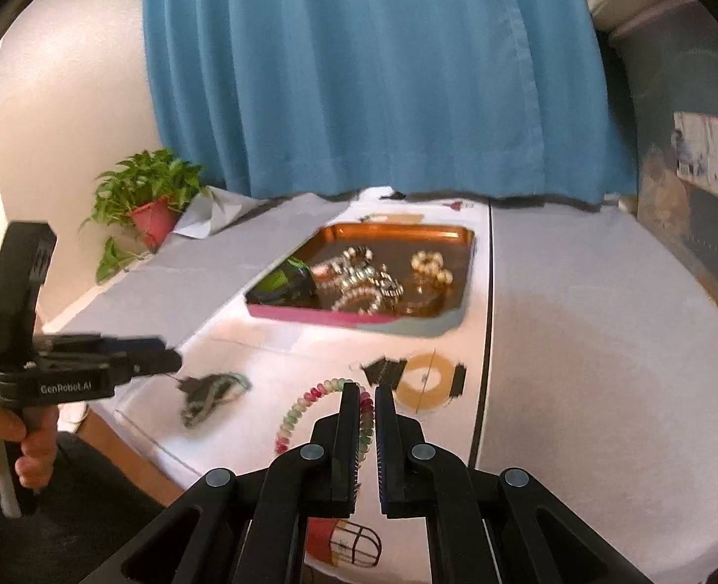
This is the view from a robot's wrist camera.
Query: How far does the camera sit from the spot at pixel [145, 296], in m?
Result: approx. 0.469 m
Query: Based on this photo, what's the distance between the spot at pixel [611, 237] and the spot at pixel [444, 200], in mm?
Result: approx. 369 mm
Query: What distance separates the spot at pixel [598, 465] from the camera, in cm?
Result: approx. 12.0 cm
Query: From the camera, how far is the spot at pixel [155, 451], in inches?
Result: approx. 7.1 in
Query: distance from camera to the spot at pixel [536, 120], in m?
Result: approx. 0.434 m
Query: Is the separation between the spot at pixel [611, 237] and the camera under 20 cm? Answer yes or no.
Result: no
